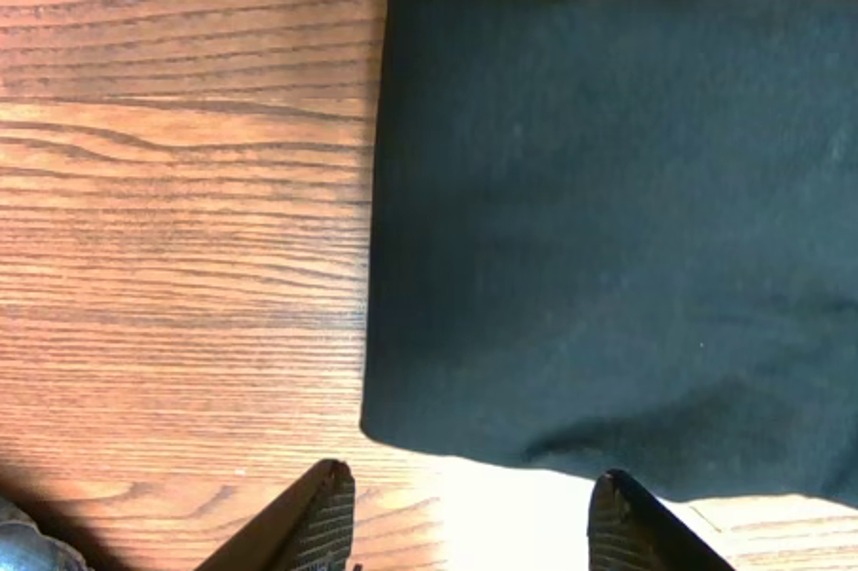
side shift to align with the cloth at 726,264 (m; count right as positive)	+0.079
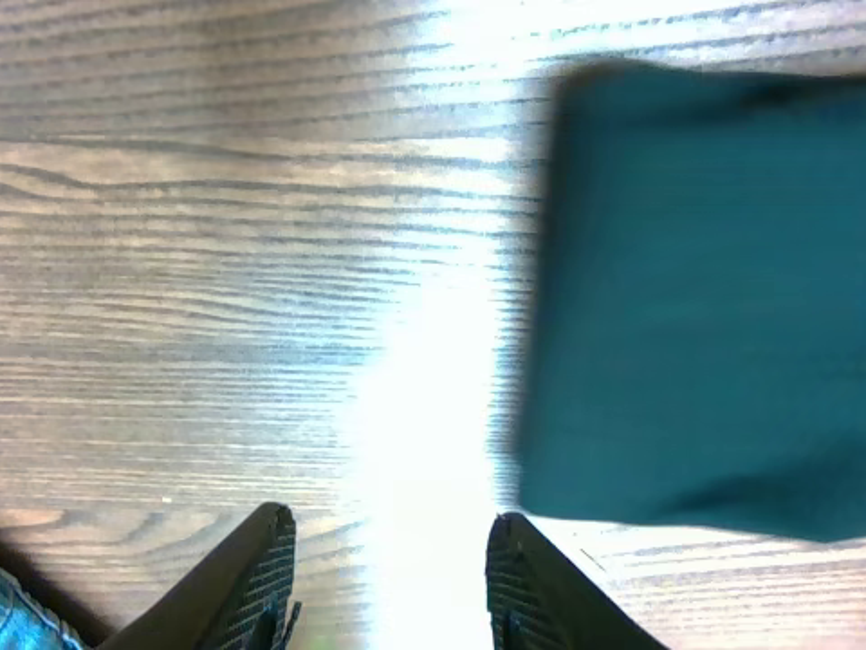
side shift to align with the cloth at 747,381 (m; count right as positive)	+0.130
